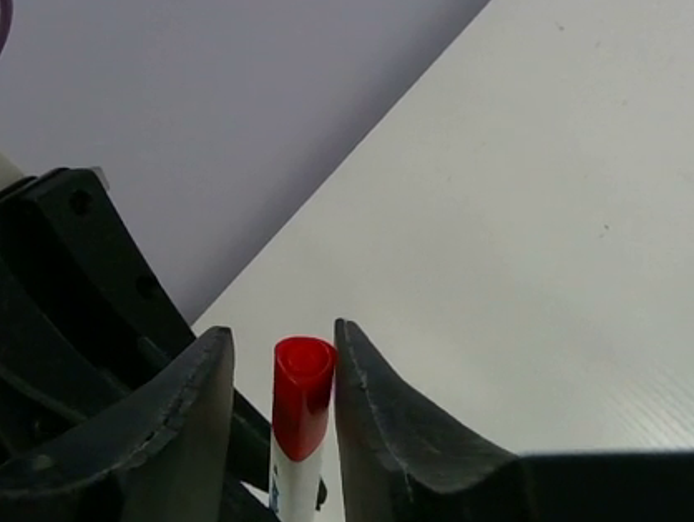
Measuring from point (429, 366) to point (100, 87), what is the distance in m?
0.43

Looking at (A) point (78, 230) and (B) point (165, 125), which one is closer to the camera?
(A) point (78, 230)

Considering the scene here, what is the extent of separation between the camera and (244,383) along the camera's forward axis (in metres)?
0.64

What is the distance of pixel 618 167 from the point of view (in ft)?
1.59

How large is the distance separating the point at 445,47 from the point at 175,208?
0.36 metres

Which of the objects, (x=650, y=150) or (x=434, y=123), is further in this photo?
(x=434, y=123)

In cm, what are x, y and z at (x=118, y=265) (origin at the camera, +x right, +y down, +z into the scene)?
(-6.9, 0.1, 19.5)

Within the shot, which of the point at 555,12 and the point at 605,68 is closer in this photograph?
the point at 605,68

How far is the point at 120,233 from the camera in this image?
20.0cm

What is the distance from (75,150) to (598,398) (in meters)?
0.54

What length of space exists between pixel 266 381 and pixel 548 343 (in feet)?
0.91

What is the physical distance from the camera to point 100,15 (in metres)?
0.61

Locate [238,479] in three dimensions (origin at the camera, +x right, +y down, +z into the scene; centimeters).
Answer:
(-3.2, 6.4, 19.0)

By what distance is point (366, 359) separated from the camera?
116 millimetres

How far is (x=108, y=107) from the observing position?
0.66m

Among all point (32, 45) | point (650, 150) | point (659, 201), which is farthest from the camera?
point (32, 45)

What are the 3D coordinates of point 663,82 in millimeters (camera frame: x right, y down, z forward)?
(235, -133, 500)

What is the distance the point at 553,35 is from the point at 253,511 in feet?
1.84

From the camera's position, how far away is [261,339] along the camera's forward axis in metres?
0.65

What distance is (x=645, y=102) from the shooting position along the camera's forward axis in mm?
502

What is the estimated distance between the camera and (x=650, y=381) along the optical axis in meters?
0.39

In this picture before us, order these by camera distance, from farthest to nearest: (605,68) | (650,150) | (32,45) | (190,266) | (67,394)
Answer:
(190,266) > (32,45) > (605,68) > (650,150) > (67,394)

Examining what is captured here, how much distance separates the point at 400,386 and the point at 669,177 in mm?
414
